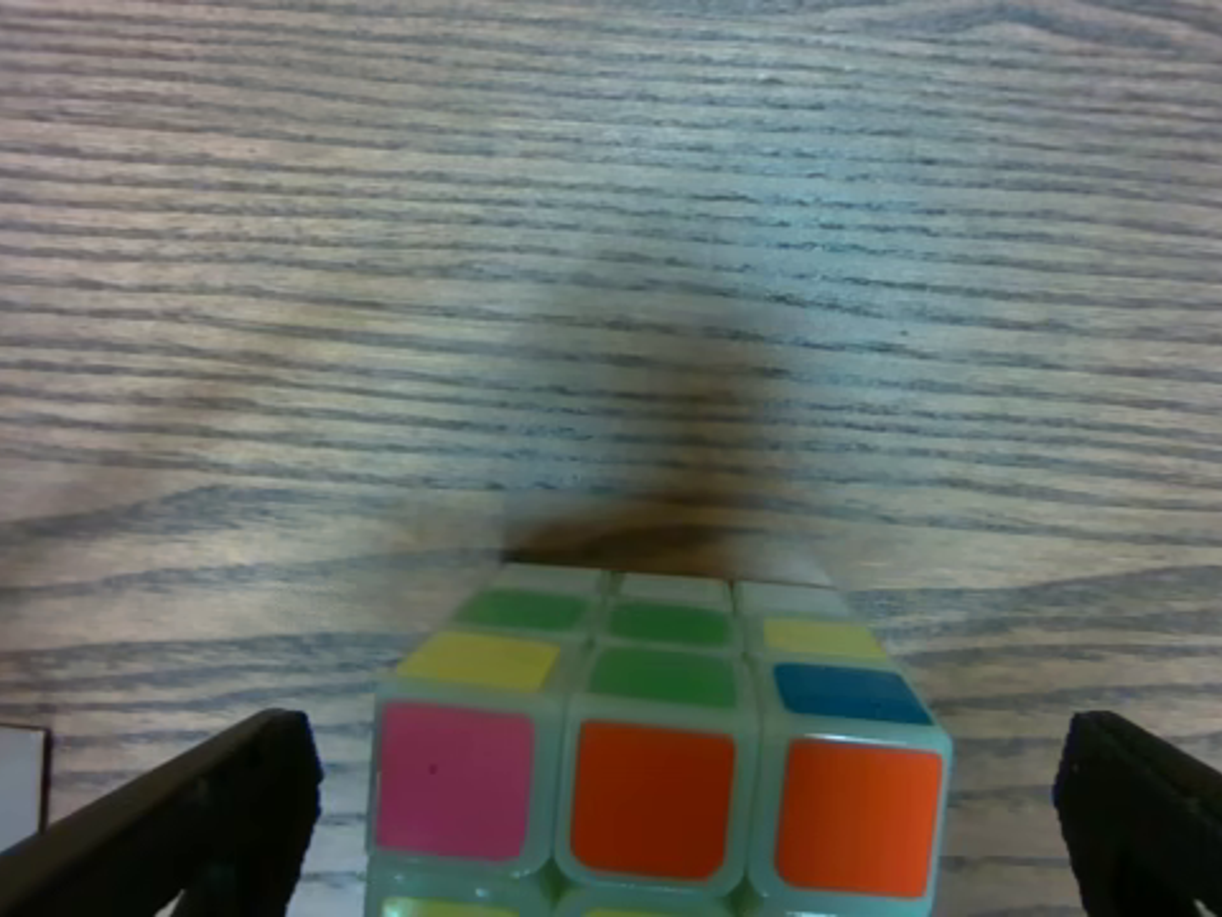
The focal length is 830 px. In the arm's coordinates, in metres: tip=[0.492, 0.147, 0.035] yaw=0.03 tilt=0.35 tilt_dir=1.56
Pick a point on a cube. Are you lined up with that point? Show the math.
Cube: pixel (658, 778)
Spot straight below the gripper: (672, 758)
Error right in the picture ≈ -0.001 m
Error up in the picture ≈ 0.006 m (as if seen from straight overhead; perspective puts the point's pixel below the landing spot)
Picture right, in the arm's axes = (cos(yaw), sin(yaw)) = (cos(0.03), sin(0.03)) = (1.000, 0.030)
Picture up, in the arm's axes = (-sin(yaw), cos(yaw)) = (-0.030, 1.000)
Move = error right × picture right + error up × picture up = -0.001 × (1.000, 0.030) + 0.006 × (-0.030, 1.000) = (-0.001, 0.006) m
Target = tip + move = (0.492, 0.147) + (-0.001, 0.006) = (0.491, 0.153) m
Distance to move = √((-0.001)² + 0.006²) = 0.006 m
Lined up (within 0.02 m)? 0.006 < 0.02, so yes
